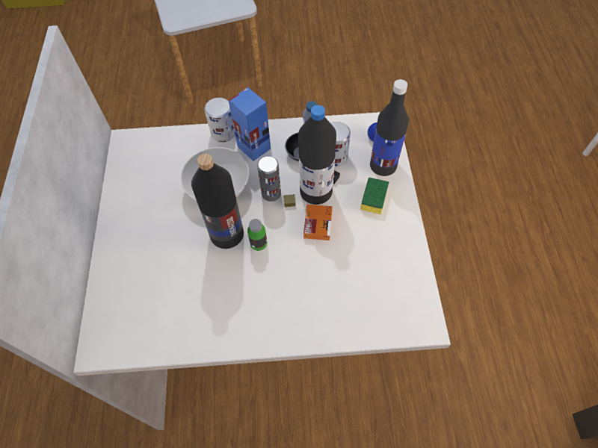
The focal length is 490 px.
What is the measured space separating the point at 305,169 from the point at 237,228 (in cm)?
22.0

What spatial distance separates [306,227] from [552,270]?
136.6cm

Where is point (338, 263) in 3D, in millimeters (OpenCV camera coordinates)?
(99, 99, 1224)

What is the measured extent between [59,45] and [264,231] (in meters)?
0.65

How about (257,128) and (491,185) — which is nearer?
(257,128)

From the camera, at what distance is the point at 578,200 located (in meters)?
2.27

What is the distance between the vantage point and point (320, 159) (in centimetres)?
114.5

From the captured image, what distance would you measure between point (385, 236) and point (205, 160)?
0.51 metres

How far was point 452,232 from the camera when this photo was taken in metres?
2.19

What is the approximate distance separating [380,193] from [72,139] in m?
0.78

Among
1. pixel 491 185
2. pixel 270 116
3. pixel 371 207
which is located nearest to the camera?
pixel 371 207

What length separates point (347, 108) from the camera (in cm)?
257.6

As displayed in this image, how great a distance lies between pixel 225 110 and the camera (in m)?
1.34

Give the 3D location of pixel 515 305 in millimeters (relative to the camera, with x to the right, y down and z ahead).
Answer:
(884, 334, 2019)

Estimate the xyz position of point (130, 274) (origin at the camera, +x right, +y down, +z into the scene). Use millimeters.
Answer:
(-416, 125, 1220)

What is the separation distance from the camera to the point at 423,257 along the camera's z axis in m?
1.23

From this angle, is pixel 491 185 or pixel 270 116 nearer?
pixel 491 185

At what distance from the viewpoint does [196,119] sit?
2556mm

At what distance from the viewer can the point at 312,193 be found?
1270 millimetres

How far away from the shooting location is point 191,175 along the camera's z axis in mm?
1331

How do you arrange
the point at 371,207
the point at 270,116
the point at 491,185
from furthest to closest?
the point at 270,116
the point at 491,185
the point at 371,207

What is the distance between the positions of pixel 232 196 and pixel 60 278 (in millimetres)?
417
